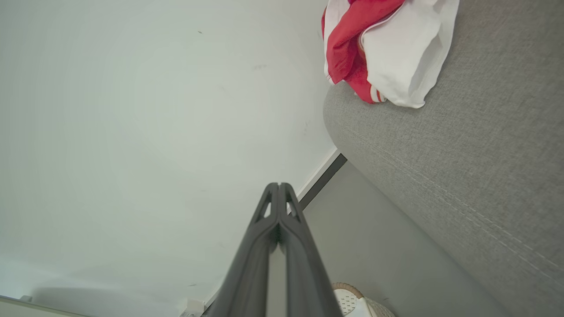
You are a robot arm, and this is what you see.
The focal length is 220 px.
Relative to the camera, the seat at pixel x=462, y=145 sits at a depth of 16.3 cm.
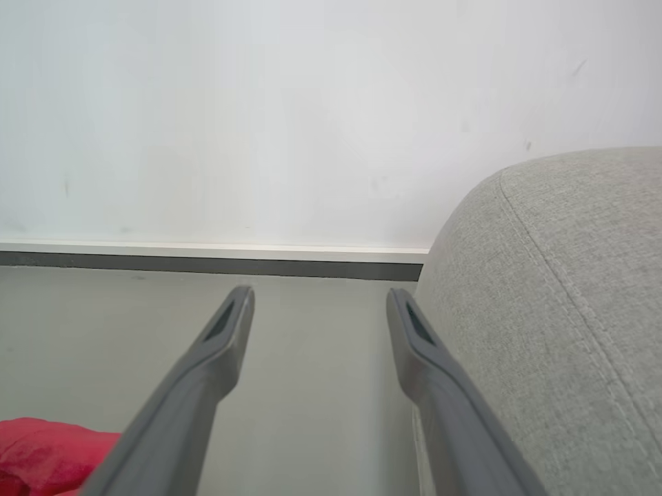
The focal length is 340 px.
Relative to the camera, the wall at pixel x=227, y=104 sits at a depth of 49.5 cm.
